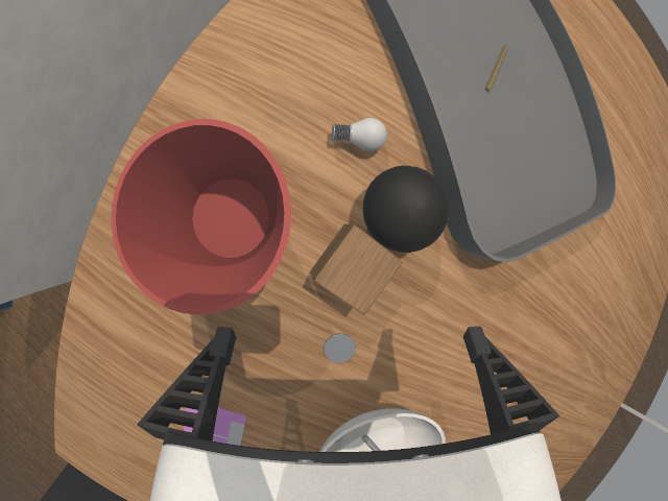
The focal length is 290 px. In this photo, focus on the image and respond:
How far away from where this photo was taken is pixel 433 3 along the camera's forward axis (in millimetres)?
198

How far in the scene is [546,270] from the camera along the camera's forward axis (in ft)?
0.798

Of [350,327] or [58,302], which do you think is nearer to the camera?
[350,327]

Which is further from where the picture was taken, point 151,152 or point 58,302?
point 58,302

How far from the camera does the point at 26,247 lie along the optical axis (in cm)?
34.6

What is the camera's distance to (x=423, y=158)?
0.213 metres

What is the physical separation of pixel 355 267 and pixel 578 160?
29.0 cm

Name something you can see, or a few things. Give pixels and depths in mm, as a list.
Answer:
- cup (200,216): 191 mm
- bulb (362,134): 184 mm
- block (355,268): 176 mm
- coin (339,348): 217 mm
- ball (405,209): 159 mm
- tray (506,129): 219 mm

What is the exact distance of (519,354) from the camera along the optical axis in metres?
0.249

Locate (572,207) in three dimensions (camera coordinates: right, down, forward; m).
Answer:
(0.256, -0.047, 0.239)

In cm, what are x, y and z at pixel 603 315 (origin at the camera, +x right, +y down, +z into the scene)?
(36.7, 8.9, 27.2)

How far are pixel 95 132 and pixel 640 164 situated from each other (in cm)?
98.8

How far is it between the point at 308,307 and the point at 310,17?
0.776ft

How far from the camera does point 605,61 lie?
242 millimetres

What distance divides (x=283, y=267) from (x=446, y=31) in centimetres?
25.4

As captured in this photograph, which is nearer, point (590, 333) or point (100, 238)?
point (100, 238)

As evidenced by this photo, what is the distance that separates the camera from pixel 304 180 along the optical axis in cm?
20.3

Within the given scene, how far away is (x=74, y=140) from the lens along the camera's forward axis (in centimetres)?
37.3
